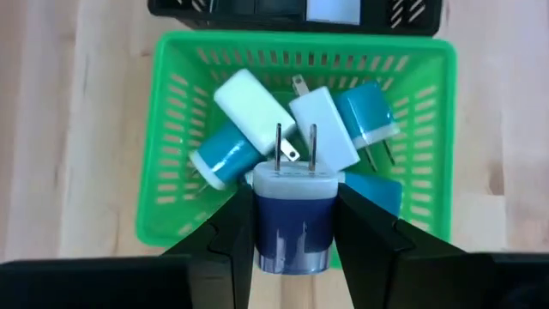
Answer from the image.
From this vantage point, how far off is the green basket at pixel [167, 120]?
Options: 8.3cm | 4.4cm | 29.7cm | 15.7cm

15.7cm

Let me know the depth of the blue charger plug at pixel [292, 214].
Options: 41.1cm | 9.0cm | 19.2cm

9.0cm

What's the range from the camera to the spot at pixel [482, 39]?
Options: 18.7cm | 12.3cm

18.7cm

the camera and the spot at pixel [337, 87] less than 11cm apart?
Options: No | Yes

No

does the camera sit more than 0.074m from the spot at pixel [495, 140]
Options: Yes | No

Yes

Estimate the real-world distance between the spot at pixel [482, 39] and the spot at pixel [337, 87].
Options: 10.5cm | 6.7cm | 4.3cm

10.5cm

